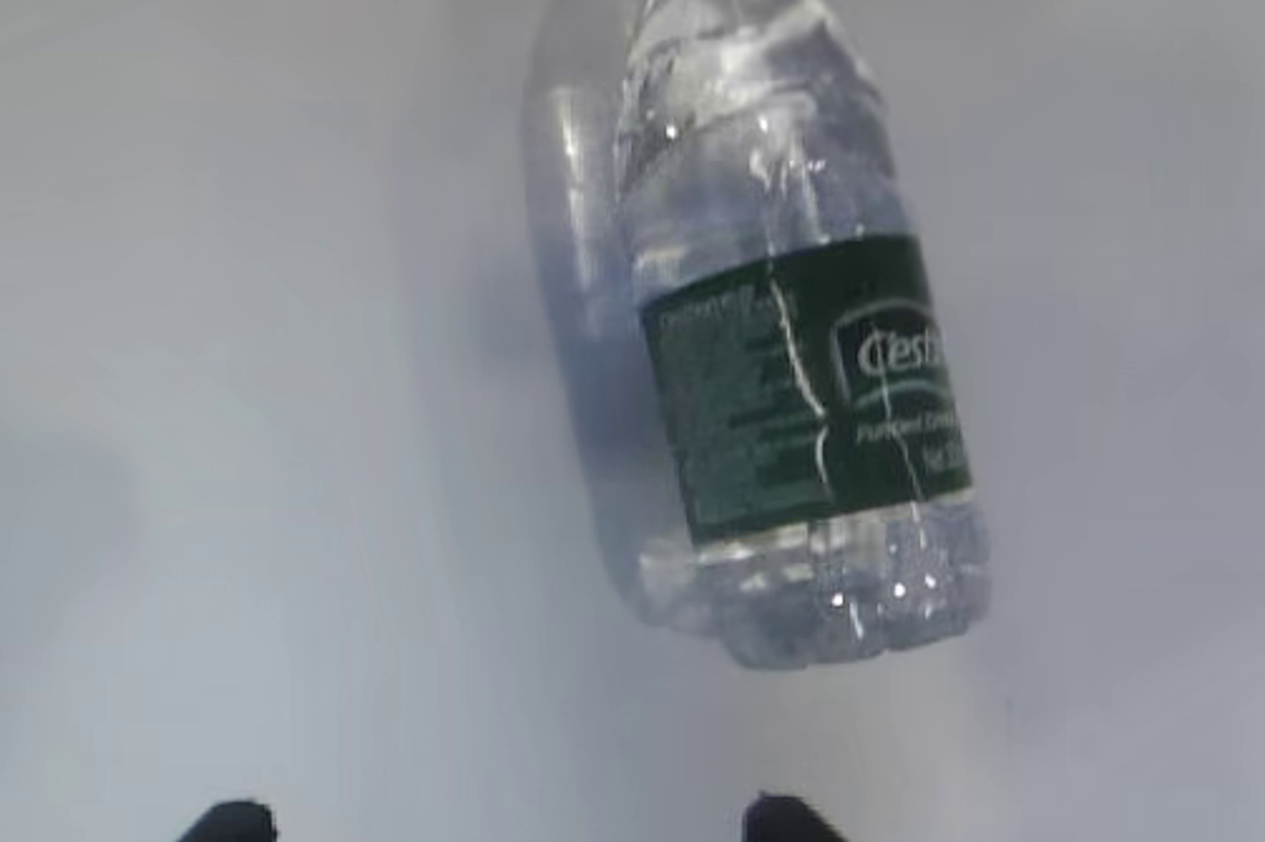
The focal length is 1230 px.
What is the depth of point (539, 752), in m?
0.293
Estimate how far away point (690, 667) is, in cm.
29.6
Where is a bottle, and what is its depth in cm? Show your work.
Position in the image: (780, 295)
Opposite edges: (651, 352), (928, 292)
Span in the image = √((928 - 651)² + (352 - 292)²) = 283 px
Physical span ≈ 5.6 cm
Distance = focal length × physical span / span in the image = 1230 × 5.6 / 283 = 24.3 cm
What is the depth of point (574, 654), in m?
0.295
